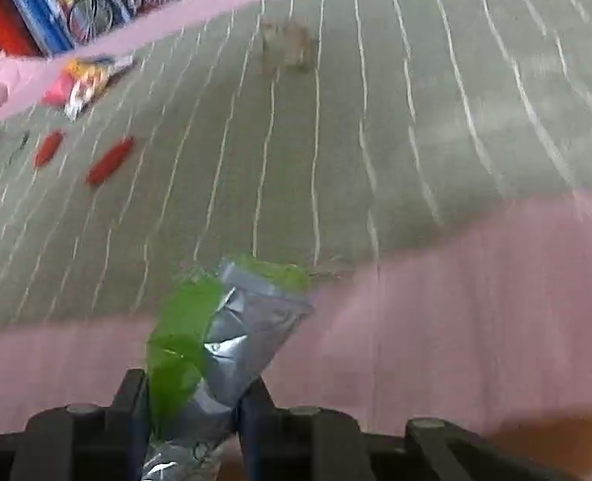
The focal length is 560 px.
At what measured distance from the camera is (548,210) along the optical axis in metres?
0.206

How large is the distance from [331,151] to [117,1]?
1.752 feet

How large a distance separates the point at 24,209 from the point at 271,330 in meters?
0.336

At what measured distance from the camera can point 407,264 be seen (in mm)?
217

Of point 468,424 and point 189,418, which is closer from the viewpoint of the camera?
point 189,418

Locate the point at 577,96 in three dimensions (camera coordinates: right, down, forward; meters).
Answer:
(0.135, -0.066, 0.240)

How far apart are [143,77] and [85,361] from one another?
1.010 ft

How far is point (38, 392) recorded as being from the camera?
0.246 metres

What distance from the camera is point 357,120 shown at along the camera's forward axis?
0.296 meters

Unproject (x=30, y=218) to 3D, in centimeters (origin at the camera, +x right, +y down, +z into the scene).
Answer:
(-18.5, -1.6, 37.0)

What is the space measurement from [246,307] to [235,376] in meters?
0.014

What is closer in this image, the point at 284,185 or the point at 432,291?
the point at 432,291

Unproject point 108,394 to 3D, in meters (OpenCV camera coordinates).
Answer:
(-0.079, 0.067, 0.230)

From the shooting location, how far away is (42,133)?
48.8cm

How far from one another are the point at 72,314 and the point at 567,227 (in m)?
0.236

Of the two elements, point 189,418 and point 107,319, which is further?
point 107,319

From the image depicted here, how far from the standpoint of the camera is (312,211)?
26.0cm

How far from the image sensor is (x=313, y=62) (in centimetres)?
36.5

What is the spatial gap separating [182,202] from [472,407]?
0.197 meters

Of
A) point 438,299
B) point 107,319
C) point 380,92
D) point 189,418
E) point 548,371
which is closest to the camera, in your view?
point 189,418

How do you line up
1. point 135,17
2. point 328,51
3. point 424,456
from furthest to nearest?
point 135,17 → point 328,51 → point 424,456

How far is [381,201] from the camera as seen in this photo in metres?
0.245

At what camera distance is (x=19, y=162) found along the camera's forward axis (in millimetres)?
463
